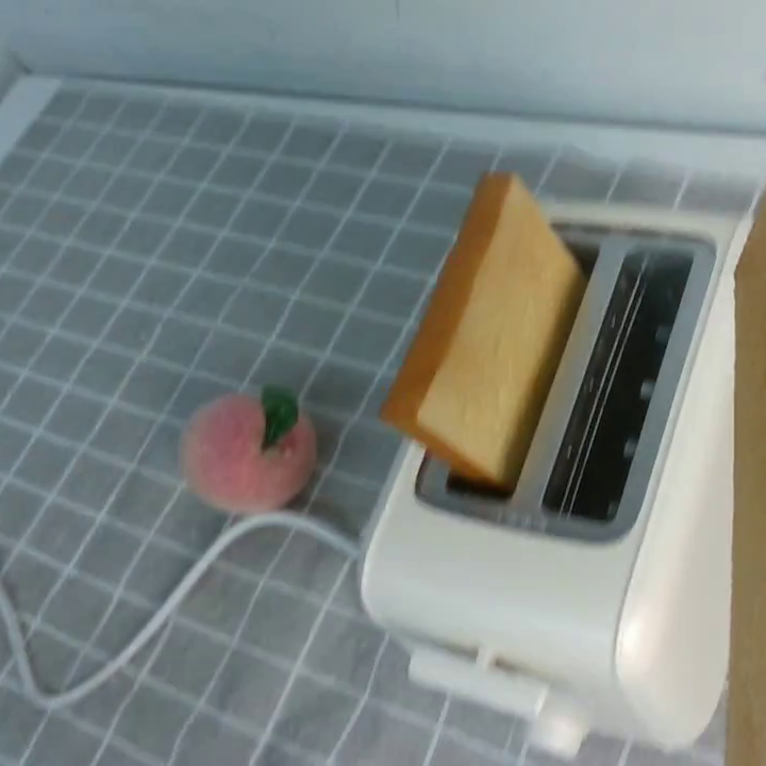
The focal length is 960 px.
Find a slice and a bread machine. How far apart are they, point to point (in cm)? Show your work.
Slice: at (473, 381), depth: about 35.5 cm
Bread machine: at (549, 588), depth: about 34.5 cm
Difference across the image: about 7.9 cm
Depth difference = 35.5 - 34.5 = 1.0 cm
Distance = sqrt(difference across the image^2 + depth difference^2) = sqrt(7.9^2 + 1.0^2) = 8.0 cm
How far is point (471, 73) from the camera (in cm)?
71.2
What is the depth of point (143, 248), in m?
0.760
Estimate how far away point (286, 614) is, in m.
0.560
